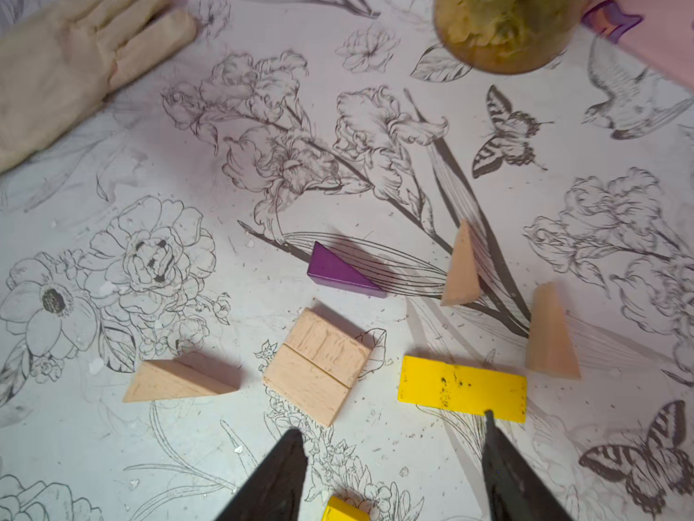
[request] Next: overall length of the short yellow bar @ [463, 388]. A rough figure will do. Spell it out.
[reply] Nine centimetres
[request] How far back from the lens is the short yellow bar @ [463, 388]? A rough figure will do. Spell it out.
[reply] Twenty-three centimetres
